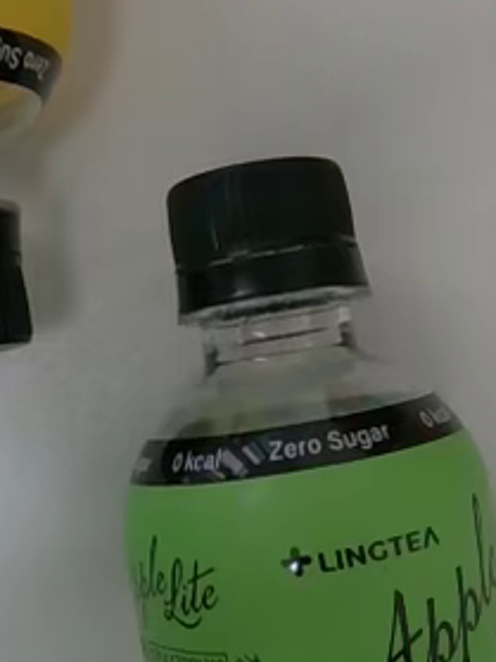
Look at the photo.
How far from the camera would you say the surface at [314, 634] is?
12.6 cm
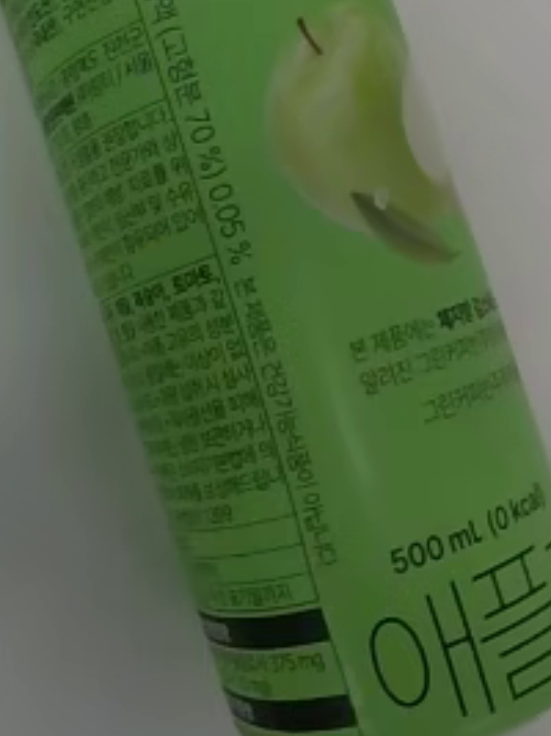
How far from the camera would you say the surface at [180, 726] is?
20.7 cm
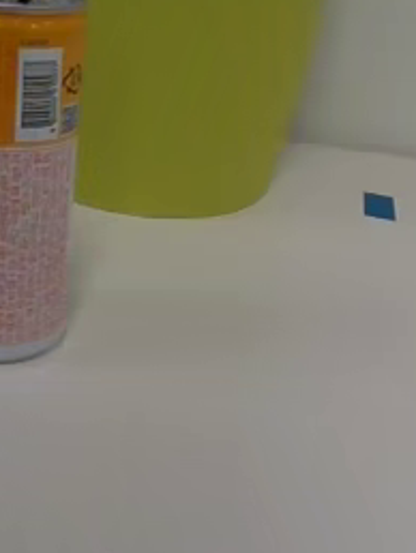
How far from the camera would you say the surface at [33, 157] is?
28.0 cm
